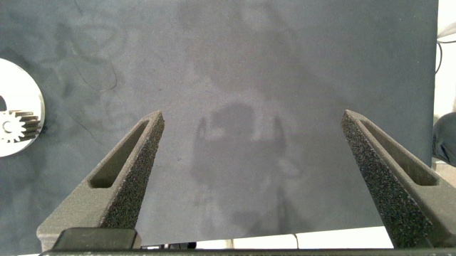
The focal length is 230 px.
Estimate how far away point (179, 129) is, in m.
0.33
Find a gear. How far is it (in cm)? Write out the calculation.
Pixel: (19, 124)
Edges: (20, 111), (20, 141)
Apparent span = 141 − 111 = 30 px
Real span ≈ 4.1 cm
Depth = focal length × real span ÷ apparent span = 230 × 4.1 ÷ 30 = 31.4 cm
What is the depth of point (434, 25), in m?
0.33
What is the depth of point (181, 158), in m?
0.34
